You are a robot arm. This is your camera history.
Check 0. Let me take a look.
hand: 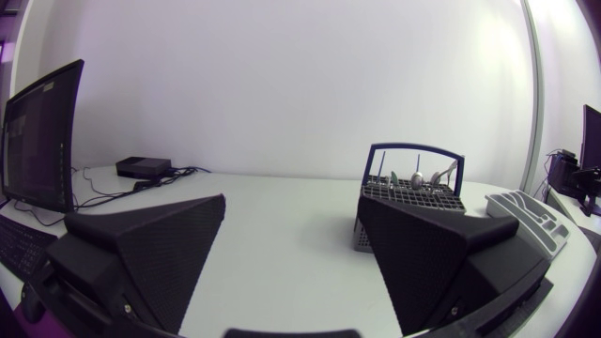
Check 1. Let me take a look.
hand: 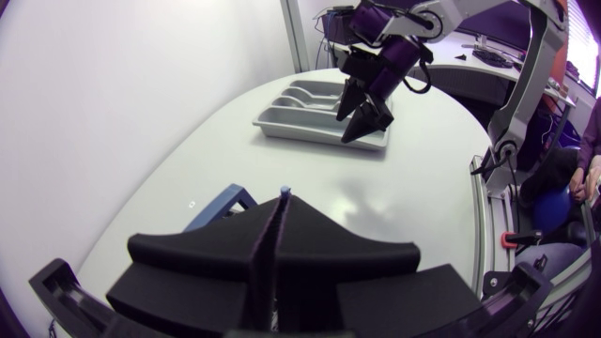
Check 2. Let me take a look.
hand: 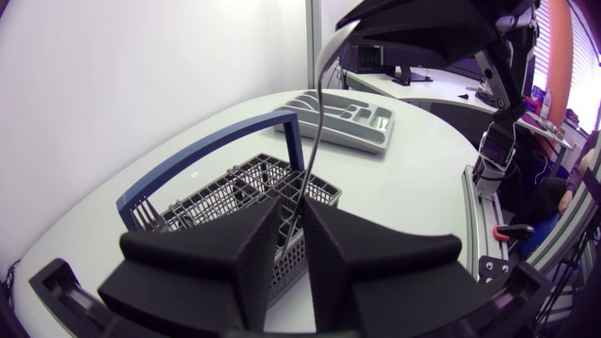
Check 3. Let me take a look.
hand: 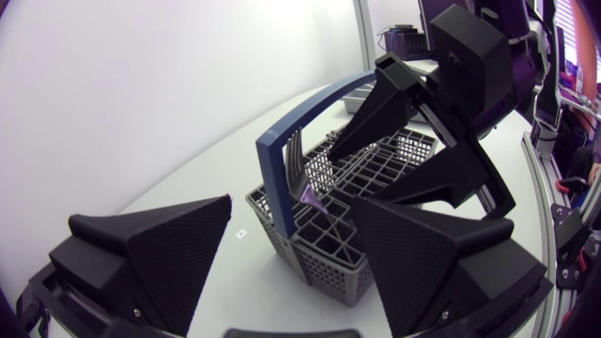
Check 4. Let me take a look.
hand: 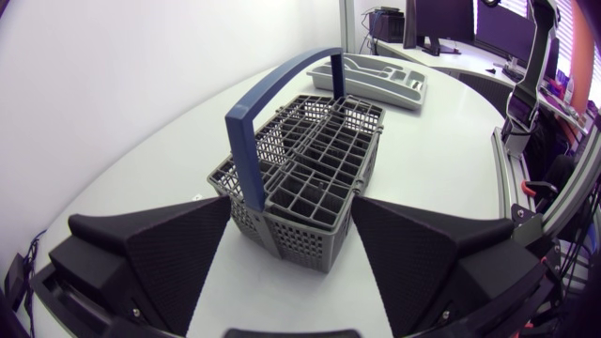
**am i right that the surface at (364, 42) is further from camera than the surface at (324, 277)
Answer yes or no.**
yes

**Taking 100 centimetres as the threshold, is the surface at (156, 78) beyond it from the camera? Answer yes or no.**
no

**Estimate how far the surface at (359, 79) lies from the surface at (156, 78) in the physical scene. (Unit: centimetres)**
64.1 centimetres

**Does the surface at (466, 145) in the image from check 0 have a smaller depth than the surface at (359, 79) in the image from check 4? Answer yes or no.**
no

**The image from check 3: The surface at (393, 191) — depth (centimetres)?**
12.1 centimetres

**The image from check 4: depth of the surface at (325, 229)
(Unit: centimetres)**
16.3 centimetres

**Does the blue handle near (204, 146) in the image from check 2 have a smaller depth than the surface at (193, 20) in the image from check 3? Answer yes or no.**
yes

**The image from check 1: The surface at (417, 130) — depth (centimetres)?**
50.9 centimetres

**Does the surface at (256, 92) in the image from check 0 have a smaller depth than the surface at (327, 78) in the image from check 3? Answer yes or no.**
yes

